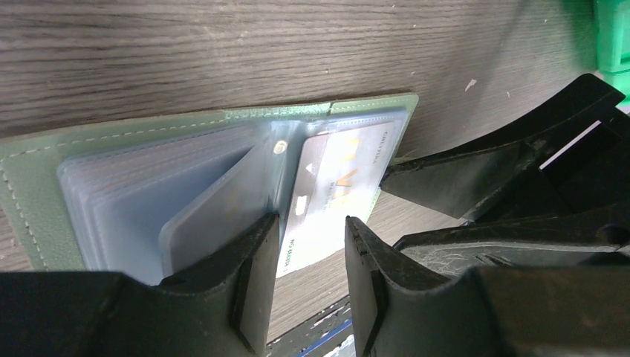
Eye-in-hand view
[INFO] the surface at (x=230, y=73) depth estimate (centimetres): 10
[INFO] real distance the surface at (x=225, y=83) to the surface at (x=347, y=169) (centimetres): 8
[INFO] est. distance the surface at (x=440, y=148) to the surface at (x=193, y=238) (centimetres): 17
